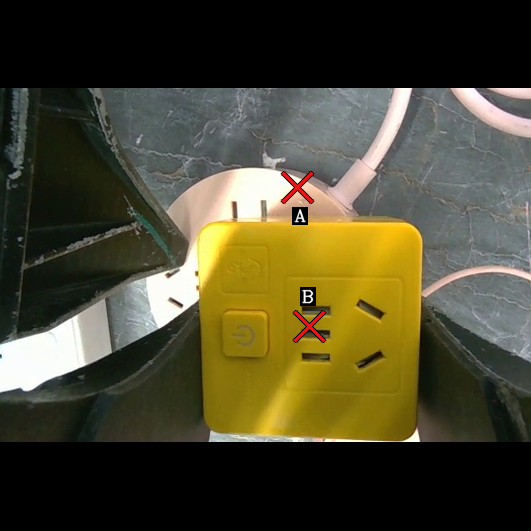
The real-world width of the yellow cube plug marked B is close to 6 centimetres.
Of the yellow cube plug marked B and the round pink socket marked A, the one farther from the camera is the round pink socket.
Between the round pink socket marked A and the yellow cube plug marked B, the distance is 8 centimetres.
